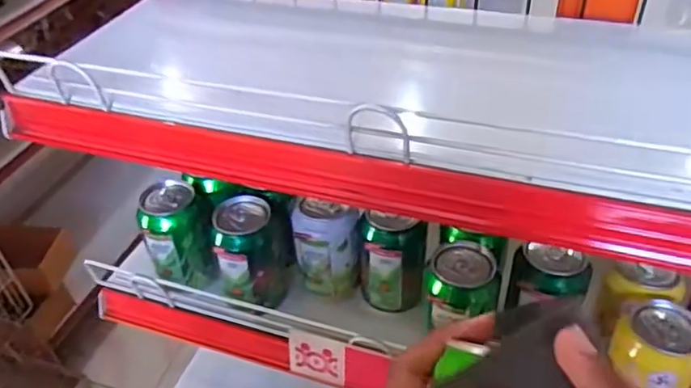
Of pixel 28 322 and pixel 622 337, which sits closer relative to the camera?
pixel 622 337

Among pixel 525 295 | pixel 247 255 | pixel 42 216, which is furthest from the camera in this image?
pixel 42 216

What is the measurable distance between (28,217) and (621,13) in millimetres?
1743

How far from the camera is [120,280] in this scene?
609mm

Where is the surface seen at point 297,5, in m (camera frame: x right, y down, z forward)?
(-0.053, -0.207, 0.645)

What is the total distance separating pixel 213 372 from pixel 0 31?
90.7 centimetres

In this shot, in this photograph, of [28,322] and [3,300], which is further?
[28,322]

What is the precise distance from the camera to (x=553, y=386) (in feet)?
0.64

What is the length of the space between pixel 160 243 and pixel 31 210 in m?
1.42

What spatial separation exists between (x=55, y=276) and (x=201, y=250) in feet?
3.45

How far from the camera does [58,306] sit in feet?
4.94

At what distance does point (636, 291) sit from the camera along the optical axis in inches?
19.91

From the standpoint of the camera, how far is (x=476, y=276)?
0.49m

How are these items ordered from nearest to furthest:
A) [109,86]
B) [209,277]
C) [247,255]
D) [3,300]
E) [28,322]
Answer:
[109,86], [247,255], [209,277], [3,300], [28,322]

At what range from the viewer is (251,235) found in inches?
21.10

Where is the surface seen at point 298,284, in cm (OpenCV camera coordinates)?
(-4.8, 9.3, 61.1)

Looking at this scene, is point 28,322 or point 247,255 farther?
point 28,322

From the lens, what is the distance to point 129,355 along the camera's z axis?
1.50 m

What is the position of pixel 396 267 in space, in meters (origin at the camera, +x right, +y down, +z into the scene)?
(0.046, 0.067, 0.542)

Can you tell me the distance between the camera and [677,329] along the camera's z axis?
0.46m

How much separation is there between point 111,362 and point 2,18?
0.85 meters

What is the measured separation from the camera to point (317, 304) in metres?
0.61

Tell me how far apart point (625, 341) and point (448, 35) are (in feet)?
1.07
